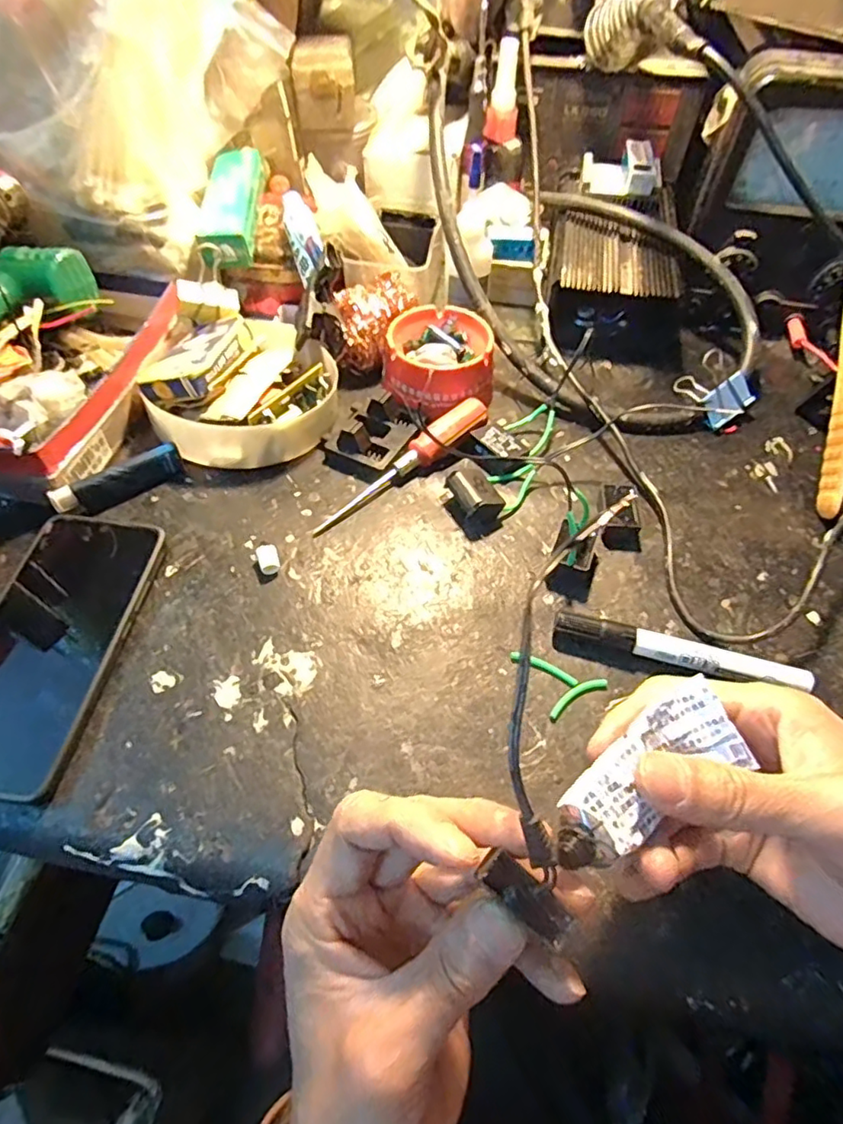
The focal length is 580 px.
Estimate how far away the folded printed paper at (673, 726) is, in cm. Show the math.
Edges: (557, 860), (742, 736)
Physical span across the line of sight ≈ 8.1 cm
Span in the image = √((742 - 557)² + (860 - 736)²) = 223 px
Distance from the camera = focal length × physical span / span in the image = 580 × 8.1 / 223 = 21.1 cm
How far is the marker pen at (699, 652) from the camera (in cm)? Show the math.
Edges: (554, 622), (814, 687)
Physical span across the line of sight ≈ 15.2 cm
Span in the image = √((814 - 554)² + (687 - 622)²) = 268 px
Distance from the camera = focal length × physical span / span in the image = 580 × 15.2 / 268 = 32.9 cm
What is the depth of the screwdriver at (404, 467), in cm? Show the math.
Edges: (316, 537), (479, 400)
Physical span across the line of sight ≈ 14.5 cm
Span in the image = √((479 - 316)² + (537 - 400)²) = 213 px
Distance from the camera = focal length × physical span / span in the image = 580 × 14.5 / 213 = 39.5 cm
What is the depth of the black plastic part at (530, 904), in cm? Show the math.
Edges: (483, 861), (569, 933)
Physical span across the line of sight ≈ 3.4 cm
Span in the image = √((569 - 483)² + (933 - 861)²) = 112 px
Distance from the camera = focal length × physical span / span in the image = 580 × 3.4 / 112 = 17.6 cm
